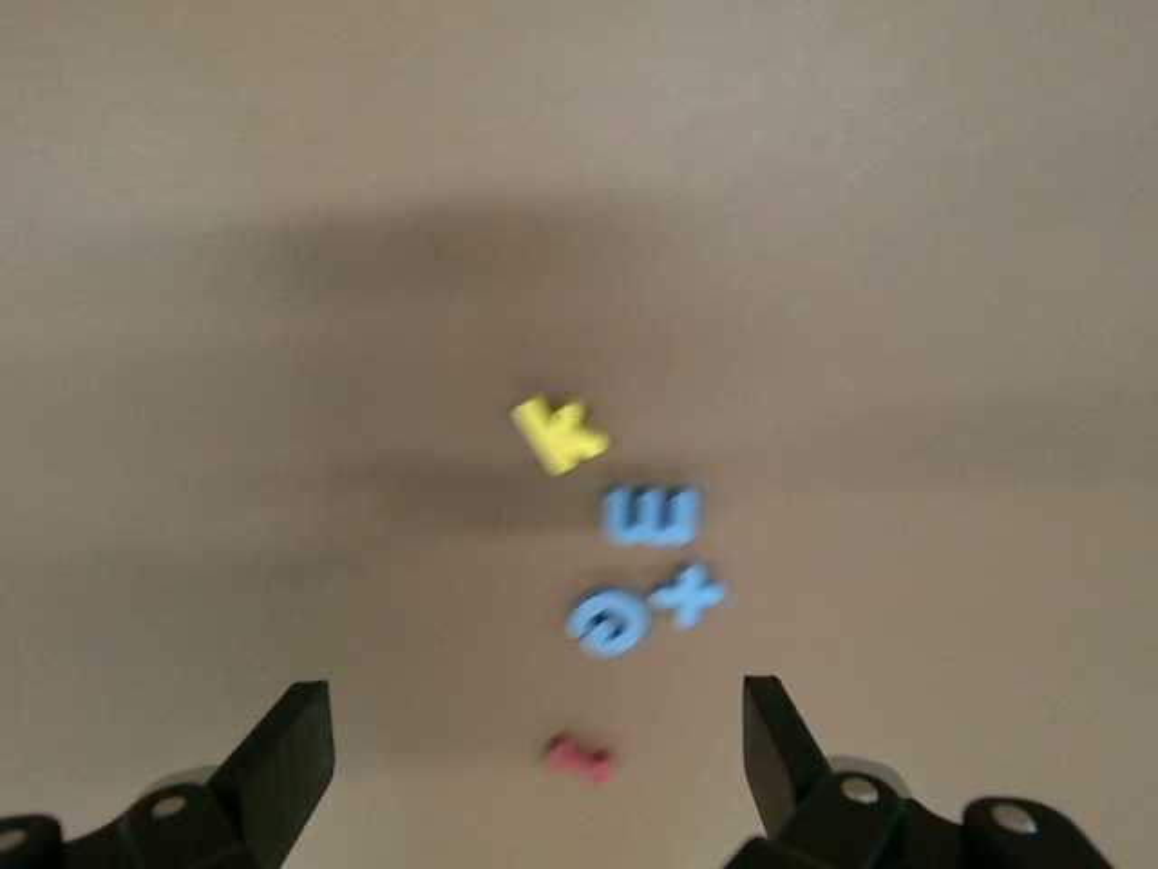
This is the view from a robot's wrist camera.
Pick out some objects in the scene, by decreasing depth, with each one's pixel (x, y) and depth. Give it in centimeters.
blue letter x: [692, 591]; 30.1 cm
blue letter m: [657, 516]; 28.9 cm

